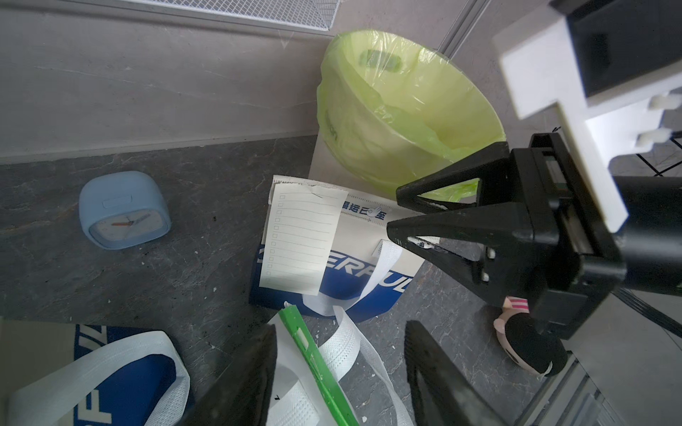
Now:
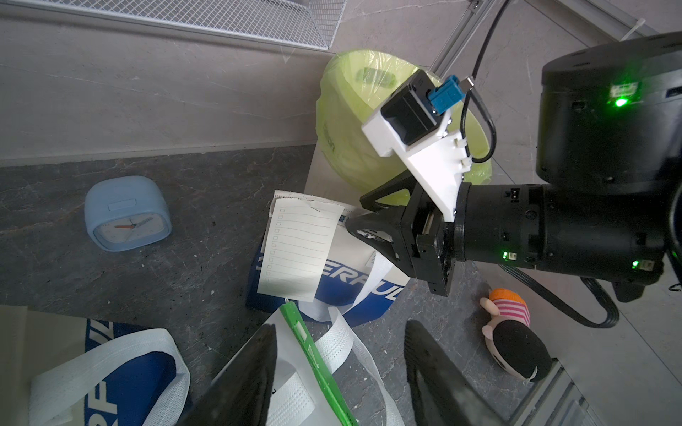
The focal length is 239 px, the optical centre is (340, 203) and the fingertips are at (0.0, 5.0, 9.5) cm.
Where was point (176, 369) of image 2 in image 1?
[175, 372]
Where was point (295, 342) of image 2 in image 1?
[296, 350]
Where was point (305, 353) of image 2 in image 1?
[308, 363]
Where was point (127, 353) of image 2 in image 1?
[121, 358]
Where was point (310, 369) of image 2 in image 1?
[314, 380]
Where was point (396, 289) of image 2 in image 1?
[405, 280]
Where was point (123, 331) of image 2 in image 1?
[117, 335]
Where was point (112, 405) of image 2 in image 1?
[106, 415]
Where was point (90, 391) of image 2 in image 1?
[80, 402]
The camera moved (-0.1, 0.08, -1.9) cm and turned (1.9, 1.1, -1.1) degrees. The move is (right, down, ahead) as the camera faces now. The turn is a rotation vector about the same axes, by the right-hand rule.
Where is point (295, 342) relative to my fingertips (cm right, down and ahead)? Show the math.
In image 1: (296, 350)
Lens distortion: small
Corrected for the turn = (296, 350) rotated by (-1.9, -1.1, 1.1) degrees = (287, 361)
Parallax in y = 361 − 342 = 19 px
Pixels from centre = 361 − 203 = 158 px
Depth = (focal length × move down − pixels from centre × move ahead) / parallax = (239 × 0.08 − 158 × (-1.9)) / 19 = (19.12 − (-300.2)) / 19 = 319.32 / 19 = 16.8 cm
Right of the camera ≈ -3.2 cm
Down from the camera ≈ 9.1 cm
Offset = (right, down, depth) − fingertips = (-3.2, 9.1, 16.8) − (0.0, 5.0, 9.5) = (-3.2, 4.1, 7.3) cm
Between the fingers? no
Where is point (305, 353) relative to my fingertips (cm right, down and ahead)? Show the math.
In image 1: (308, 363)
Lens distortion: small
Corrected for the turn = (308, 363) rotated by (-1.9, -1.1, 1.1) degrees = (299, 375)
Parallax in y = 375 − 353 = 22 px
Pixels from centre = 375 − 203 = 172 px
Depth = (focal length × move down − pixels from centre × move ahead) / parallax = (239 × 0.08 − 172 × (-1.9)) / 22 = (19.12 − (-326.8)) / 22 = 345.92 / 22 = 15.7 cm
Right of the camera ≈ -2.3 cm
Down from the camera ≈ 9.2 cm
Offset = (right, down, depth) − fingertips = (-2.3, 9.2, 15.7) − (0.0, 5.0, 9.5) = (-2.3, 4.2, 6.2) cm
Between the fingers? no
